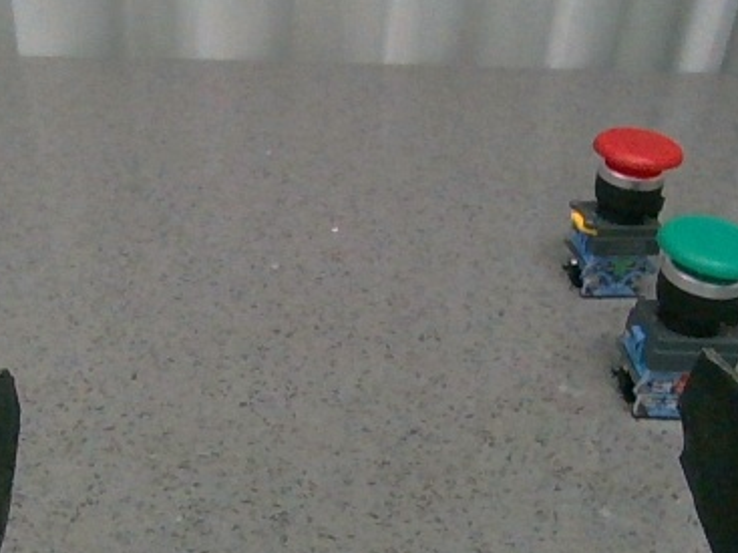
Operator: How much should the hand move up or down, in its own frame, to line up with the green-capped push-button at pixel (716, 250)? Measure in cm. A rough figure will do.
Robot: down 8 centimeters
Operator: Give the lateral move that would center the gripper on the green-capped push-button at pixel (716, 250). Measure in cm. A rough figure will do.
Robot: right 15 centimeters
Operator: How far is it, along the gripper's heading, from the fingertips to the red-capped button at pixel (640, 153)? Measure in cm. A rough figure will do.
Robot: about 25 centimeters
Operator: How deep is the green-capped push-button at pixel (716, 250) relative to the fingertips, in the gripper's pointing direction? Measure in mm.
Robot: about 163 millimeters
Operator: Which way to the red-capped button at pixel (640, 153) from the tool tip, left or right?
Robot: right
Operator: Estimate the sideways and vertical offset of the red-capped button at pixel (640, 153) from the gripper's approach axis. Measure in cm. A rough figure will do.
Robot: right 16 centimeters, down 8 centimeters
